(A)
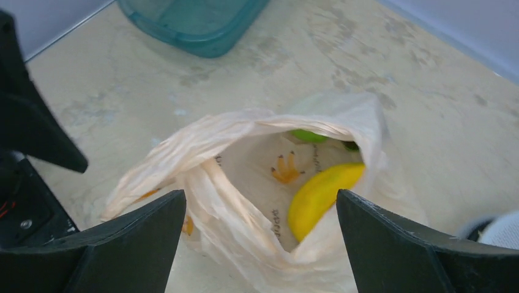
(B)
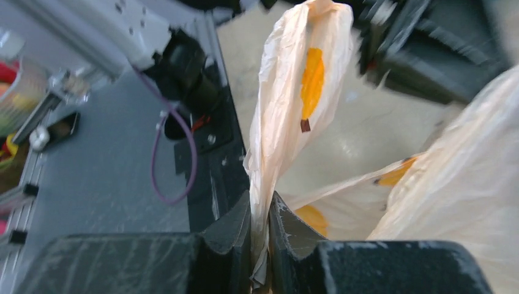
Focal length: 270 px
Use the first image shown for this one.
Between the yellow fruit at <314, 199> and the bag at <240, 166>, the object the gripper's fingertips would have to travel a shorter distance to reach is the yellow fruit.
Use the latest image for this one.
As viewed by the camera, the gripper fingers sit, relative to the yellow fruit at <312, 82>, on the left.
